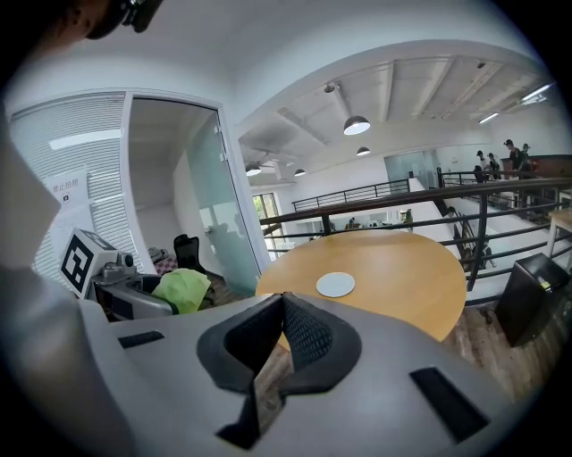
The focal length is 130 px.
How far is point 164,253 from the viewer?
194.5cm

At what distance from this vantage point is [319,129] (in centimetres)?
441.7

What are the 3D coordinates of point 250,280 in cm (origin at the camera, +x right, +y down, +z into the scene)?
(-43.8, 71.0, 160.3)

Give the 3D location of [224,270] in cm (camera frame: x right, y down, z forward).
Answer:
(-93.6, 71.6, 192.0)

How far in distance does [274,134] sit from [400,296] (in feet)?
16.47

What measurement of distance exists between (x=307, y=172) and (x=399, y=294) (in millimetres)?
6879

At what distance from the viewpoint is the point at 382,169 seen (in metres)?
4.91

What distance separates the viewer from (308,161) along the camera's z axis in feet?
20.68

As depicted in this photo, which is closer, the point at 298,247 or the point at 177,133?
the point at 298,247

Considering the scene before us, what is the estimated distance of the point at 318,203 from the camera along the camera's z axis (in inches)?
259.60

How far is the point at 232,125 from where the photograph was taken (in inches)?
51.52

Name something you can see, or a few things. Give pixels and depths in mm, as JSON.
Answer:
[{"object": "dish", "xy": [336, 284], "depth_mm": 509}]

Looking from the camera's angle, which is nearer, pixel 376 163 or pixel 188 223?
pixel 188 223

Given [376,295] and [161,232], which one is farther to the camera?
[161,232]

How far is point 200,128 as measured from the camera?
1390mm

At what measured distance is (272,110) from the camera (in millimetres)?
1208

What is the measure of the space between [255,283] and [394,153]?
6826 mm

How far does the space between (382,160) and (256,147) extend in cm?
527.4
